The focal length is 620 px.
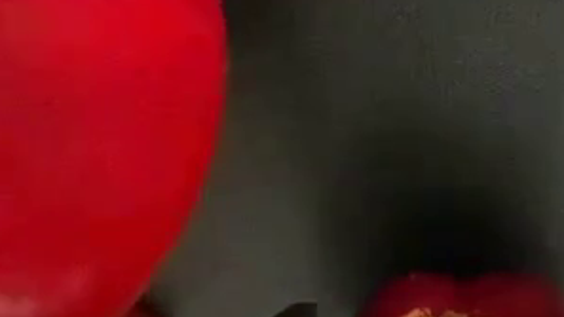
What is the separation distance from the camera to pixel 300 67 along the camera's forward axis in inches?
4.23

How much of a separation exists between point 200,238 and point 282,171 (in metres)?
0.029

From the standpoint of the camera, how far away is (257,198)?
0.420 ft

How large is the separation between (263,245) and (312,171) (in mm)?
25

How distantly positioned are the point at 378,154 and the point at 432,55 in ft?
0.073

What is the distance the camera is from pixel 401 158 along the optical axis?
0.113 metres

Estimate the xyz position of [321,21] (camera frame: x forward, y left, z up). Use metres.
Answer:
(0.101, -0.007, 0.022)

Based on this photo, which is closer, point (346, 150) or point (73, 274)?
point (73, 274)

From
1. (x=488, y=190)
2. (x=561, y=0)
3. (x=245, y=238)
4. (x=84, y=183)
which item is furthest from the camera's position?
(x=245, y=238)

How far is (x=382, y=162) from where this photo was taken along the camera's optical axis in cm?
11.5

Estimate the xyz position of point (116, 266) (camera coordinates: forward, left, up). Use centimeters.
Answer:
(6.5, 1.6, -1.1)

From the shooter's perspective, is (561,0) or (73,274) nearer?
(73,274)

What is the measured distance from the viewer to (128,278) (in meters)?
0.066

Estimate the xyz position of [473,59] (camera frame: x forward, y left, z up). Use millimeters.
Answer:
(98, -31, 16)

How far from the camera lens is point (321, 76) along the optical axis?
108 mm

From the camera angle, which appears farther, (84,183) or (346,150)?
(346,150)

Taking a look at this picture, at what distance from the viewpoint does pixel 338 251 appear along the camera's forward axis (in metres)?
0.132

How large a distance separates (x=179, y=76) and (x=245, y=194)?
6.5 cm

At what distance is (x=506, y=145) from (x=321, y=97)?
0.110ft

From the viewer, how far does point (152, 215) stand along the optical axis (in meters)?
0.066

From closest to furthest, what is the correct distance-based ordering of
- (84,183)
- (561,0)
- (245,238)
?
(84,183) → (561,0) → (245,238)

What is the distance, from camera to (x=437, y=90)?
10.3cm
